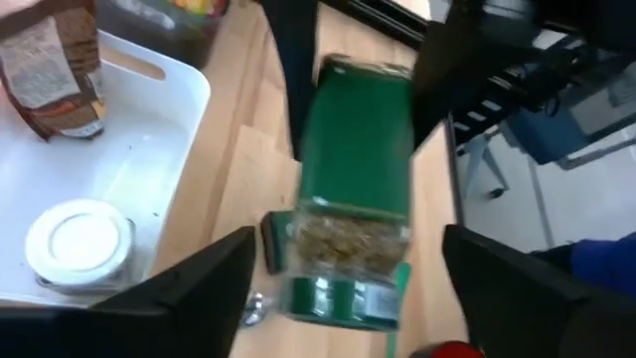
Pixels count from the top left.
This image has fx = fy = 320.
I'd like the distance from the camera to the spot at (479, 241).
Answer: About 3.6 in
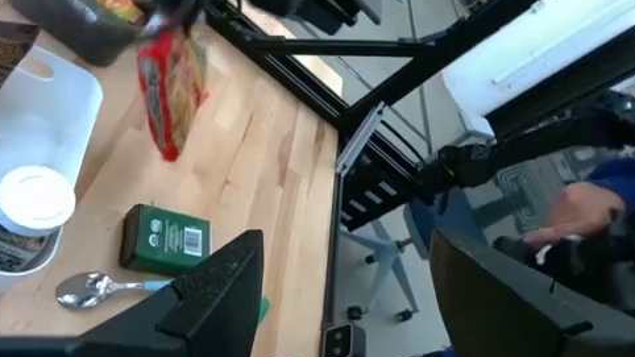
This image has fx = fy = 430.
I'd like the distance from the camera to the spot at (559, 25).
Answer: About 146.9 in
